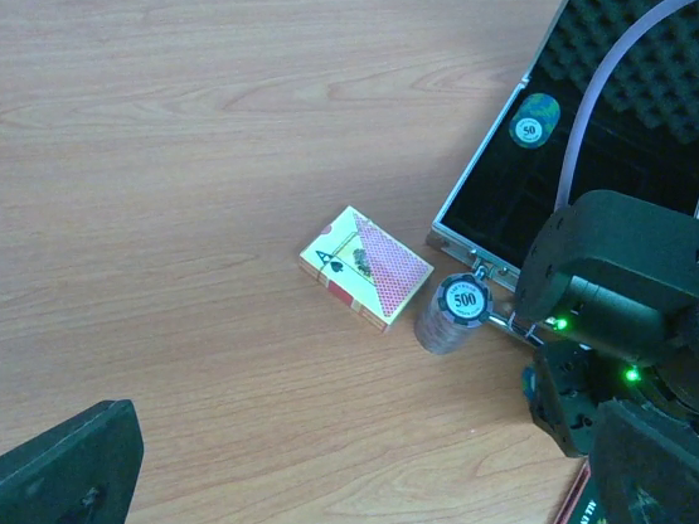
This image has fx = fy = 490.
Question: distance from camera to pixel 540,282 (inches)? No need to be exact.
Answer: 8

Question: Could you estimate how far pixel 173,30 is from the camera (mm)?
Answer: 520

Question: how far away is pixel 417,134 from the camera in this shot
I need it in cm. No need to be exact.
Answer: 49

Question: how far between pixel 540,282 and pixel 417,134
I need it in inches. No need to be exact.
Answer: 12

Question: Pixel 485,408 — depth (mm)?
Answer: 374

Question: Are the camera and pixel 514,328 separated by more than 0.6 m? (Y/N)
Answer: N

